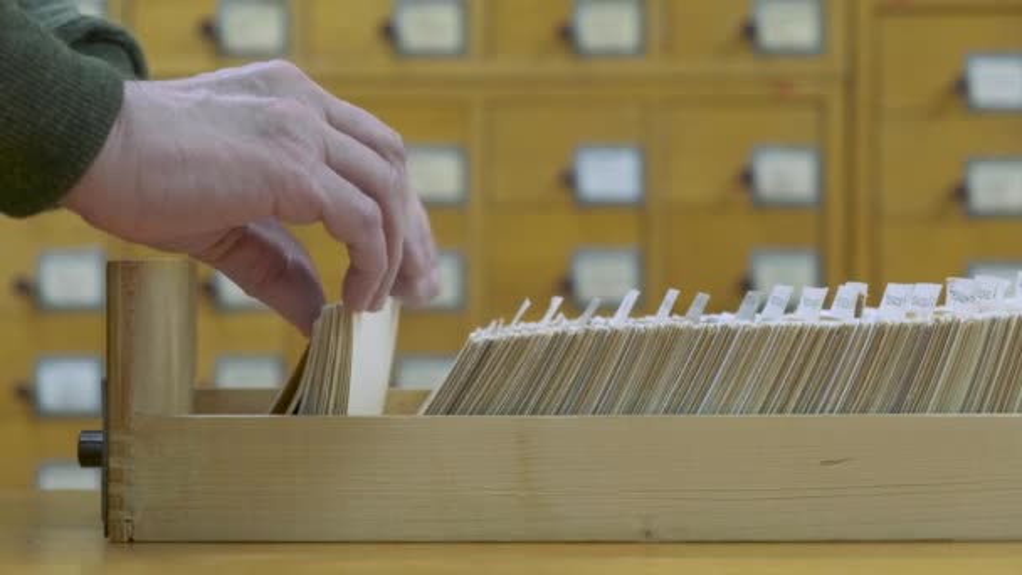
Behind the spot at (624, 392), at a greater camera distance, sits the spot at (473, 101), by 101 centimeters.
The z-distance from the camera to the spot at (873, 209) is 235 centimeters.
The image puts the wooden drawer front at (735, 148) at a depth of 235 centimeters.
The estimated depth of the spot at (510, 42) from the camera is 236 centimeters.
